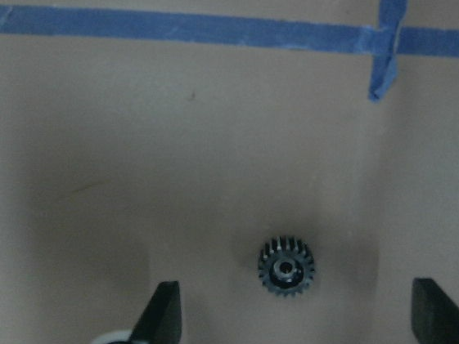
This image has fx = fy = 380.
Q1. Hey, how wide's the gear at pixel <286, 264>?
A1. around 22 mm

